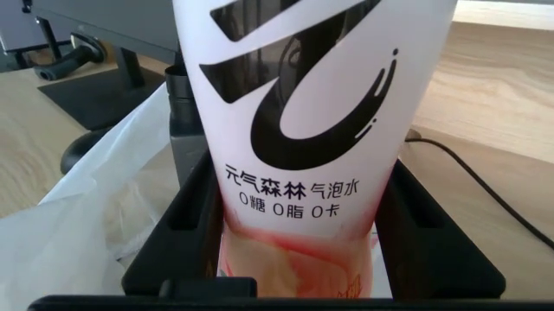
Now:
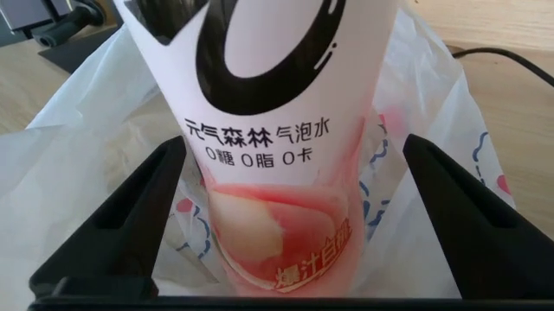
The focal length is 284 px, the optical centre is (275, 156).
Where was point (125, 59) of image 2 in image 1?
[138, 136]
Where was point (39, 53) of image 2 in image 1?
[38, 88]
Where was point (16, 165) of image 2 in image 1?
[40, 230]
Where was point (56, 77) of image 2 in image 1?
[57, 117]
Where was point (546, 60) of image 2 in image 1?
[476, 155]
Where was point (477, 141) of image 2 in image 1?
hidden
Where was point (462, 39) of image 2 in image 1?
[417, 125]
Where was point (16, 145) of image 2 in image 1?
[43, 212]
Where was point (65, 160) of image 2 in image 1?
[77, 222]
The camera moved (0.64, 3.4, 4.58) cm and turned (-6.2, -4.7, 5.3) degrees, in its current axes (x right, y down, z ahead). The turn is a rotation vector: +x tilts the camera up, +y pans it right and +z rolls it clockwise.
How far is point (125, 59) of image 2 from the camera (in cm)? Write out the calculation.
In image 1: (138, 136)
Lens distortion: small
Corrected for the turn = (138, 136) rotated by (6.2, 4.7, -5.3) degrees = (162, 118)
Parallax in y = 118 - 59 = 59 px
Pixels from centre = 118 - 156 = -38 px
Depth = (focal length * move down - pixels from centre * move ahead) / parallax = (284 * 3.4 - (-38) * 4.58) / 59 = (965.6 - (-174.04)) / 59 = 1139.64 / 59 = 19.3 cm
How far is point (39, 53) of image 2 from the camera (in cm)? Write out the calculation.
In image 1: (38, 88)
Lens distortion: small
Corrected for the turn = (38, 88) rotated by (6.2, 4.7, -5.3) degrees = (63, 81)
Parallax in y = 81 - 53 = 28 px
Pixels from centre = 81 - 156 = -75 px
Depth = (focal length * move down - pixels from centre * move ahead) / parallax = (284 * 3.4 - (-75) * 4.58) / 28 = (965.6 - (-343.5)) / 28 = 1309.1 / 28 = 46.8 cm
